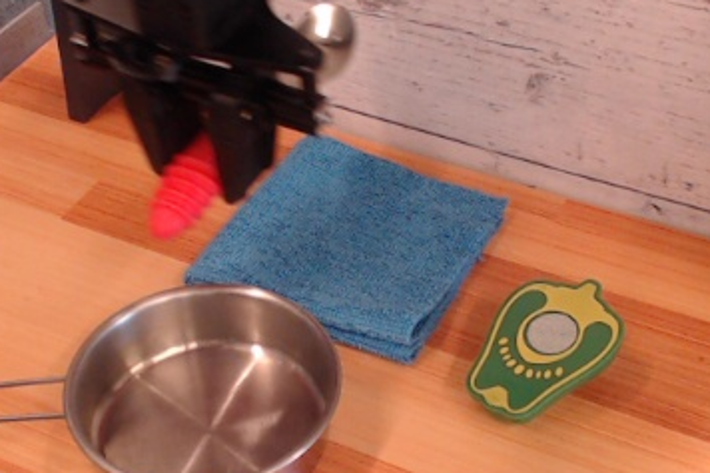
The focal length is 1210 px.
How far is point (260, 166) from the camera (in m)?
0.457
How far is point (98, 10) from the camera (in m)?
0.423
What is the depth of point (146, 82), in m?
0.429
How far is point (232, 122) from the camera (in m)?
0.415
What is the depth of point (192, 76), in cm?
42.4
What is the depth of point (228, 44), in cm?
40.4
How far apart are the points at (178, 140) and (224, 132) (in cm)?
4.4
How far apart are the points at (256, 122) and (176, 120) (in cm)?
4.4
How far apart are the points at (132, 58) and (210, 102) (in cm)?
3.6
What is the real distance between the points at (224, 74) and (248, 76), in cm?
1.7
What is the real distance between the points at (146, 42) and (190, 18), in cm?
3.8
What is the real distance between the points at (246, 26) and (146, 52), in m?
0.042
